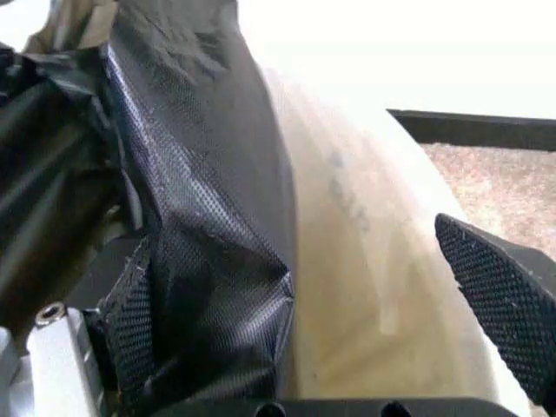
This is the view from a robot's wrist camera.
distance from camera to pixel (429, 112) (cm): 45.8
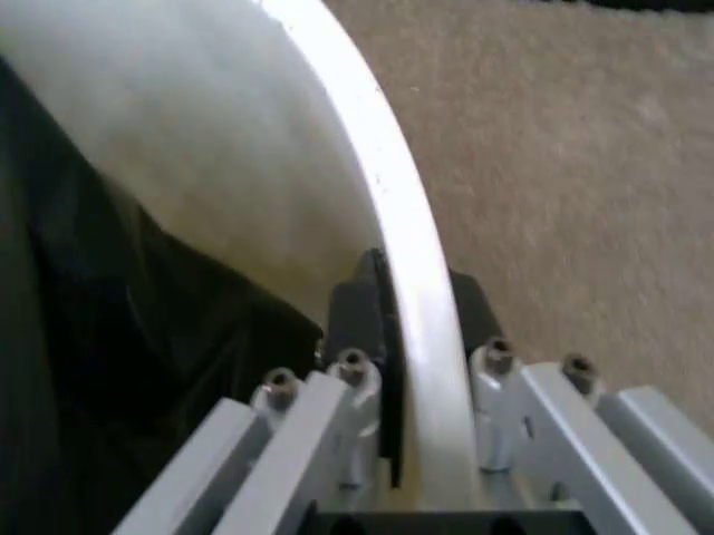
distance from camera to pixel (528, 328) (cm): 29.7
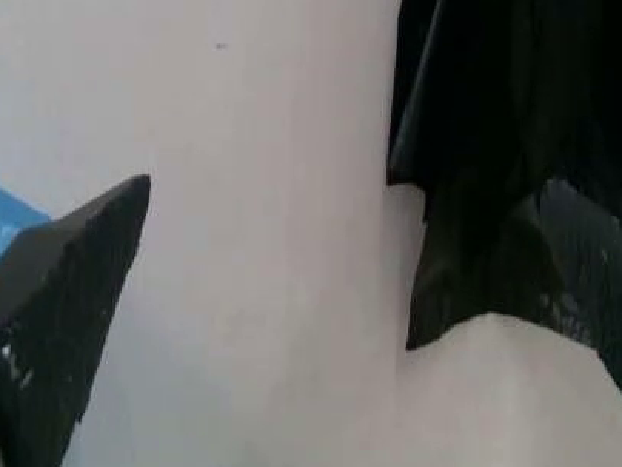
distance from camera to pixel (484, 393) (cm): 53.8
